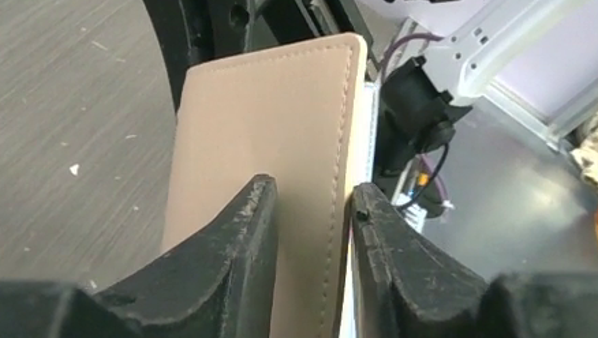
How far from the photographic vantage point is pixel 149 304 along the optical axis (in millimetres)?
73

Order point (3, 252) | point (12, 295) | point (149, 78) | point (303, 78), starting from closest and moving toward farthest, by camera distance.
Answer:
point (12, 295) → point (303, 78) → point (3, 252) → point (149, 78)

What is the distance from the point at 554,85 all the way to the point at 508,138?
120 mm

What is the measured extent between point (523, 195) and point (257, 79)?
2.351ft

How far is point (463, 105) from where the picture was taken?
0.586 meters

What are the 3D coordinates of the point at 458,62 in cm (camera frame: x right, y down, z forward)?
(15.5, -10.5, 56.3)

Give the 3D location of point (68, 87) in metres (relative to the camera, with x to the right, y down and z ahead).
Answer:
(-0.219, -0.078, 0.566)

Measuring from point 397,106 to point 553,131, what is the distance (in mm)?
426

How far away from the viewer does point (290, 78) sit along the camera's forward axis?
15.9 cm

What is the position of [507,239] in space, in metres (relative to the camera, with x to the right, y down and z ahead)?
(0.262, 0.087, 0.741)

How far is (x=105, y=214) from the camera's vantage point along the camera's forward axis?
1.699ft

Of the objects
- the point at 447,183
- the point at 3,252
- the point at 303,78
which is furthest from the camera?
the point at 447,183

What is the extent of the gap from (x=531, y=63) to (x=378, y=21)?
243mm

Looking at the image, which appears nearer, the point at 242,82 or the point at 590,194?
the point at 242,82

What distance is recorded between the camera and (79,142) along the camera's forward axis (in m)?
0.542

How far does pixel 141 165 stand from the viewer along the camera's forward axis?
0.559 meters

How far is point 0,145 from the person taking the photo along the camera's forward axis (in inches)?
19.93

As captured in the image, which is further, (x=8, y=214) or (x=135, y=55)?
(x=135, y=55)

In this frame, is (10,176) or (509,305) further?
(10,176)

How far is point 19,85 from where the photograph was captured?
54.4 cm

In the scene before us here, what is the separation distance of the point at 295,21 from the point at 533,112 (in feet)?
2.606

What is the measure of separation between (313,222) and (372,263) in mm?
52

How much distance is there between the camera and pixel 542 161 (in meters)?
0.872
